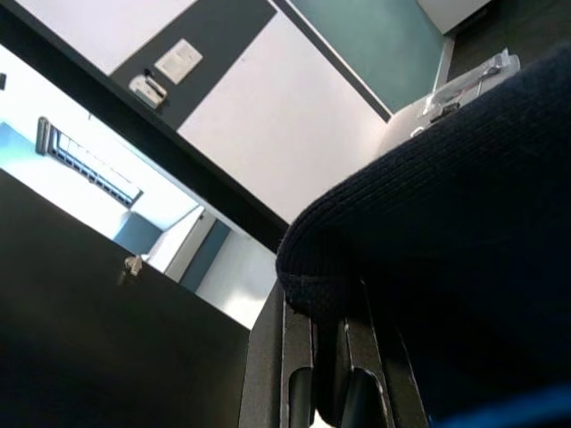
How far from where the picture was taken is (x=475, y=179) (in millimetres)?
65

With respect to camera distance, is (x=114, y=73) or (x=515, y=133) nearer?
(x=515, y=133)

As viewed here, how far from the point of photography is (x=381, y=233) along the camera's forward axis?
0.076 meters

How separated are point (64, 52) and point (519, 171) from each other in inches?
44.30

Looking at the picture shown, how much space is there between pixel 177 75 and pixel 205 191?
335 mm

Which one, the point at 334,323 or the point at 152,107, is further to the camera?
the point at 152,107

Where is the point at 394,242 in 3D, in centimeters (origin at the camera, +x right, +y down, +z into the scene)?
(2.4, 0.7, 7.8)

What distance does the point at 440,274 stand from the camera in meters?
0.083

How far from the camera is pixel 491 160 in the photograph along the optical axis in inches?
2.47

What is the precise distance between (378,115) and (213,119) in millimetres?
684

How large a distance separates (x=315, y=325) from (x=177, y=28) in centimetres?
117.7

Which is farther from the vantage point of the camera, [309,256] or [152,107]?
[152,107]

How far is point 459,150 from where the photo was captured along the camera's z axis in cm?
6.3

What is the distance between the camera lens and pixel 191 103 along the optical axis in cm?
101.5

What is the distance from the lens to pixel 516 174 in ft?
0.208

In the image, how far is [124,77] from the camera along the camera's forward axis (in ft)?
3.127

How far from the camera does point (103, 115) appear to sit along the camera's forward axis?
1003 mm

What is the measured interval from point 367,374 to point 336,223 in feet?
0.094

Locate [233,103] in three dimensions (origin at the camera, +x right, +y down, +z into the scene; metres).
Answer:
(-0.156, -0.324, 1.078)

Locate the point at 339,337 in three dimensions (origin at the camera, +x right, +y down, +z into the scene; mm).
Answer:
(11, 25, 71)
